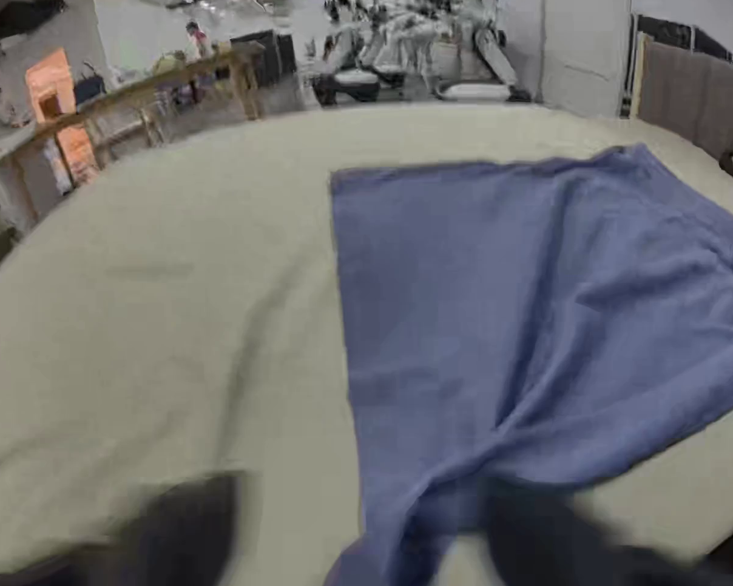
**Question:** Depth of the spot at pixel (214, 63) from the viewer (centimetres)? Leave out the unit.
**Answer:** 134.6

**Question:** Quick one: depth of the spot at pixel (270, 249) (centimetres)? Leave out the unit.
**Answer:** 32.4

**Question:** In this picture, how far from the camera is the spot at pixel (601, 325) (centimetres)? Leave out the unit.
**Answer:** 21.0

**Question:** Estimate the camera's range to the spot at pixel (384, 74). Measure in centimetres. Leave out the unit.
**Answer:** 401.5

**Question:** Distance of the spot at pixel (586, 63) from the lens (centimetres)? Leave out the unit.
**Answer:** 212.5

